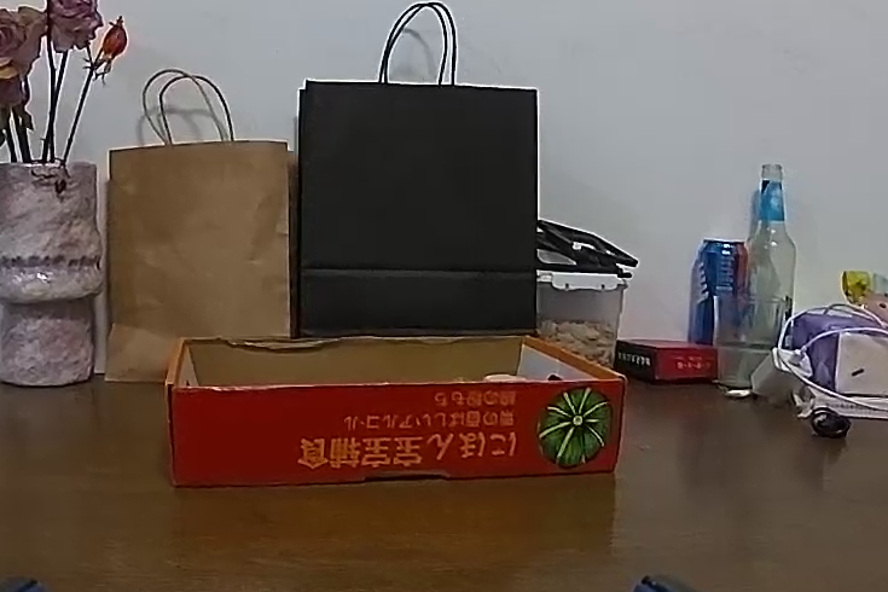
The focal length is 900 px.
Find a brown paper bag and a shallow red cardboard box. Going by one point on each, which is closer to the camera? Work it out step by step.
Brown paper bag: pixel (199, 256), depth: about 97.2 cm
Shallow red cardboard box: pixel (396, 429), depth: about 61.7 cm
Depths: 61.7 < 97.2
Answer: shallow red cardboard box
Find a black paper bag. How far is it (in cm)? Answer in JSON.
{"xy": [417, 208], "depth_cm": 93.8}
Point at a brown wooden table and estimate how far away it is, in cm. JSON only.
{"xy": [300, 584], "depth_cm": 45.1}
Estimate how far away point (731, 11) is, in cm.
102.9
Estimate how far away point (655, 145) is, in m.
1.052
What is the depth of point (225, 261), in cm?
96.9
